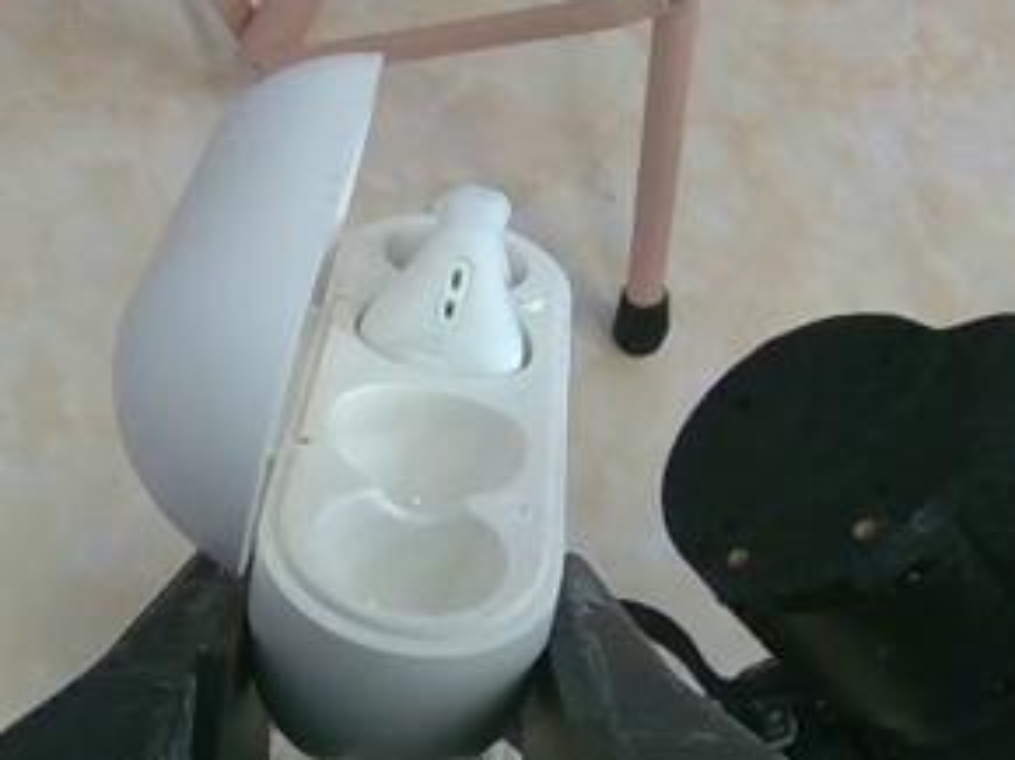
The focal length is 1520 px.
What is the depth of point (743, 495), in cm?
25.3
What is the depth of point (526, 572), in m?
0.116
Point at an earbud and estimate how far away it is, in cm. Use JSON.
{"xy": [442, 320], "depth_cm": 13.2}
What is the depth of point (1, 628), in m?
0.413
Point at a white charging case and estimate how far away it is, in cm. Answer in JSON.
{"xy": [358, 478], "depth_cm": 12.1}
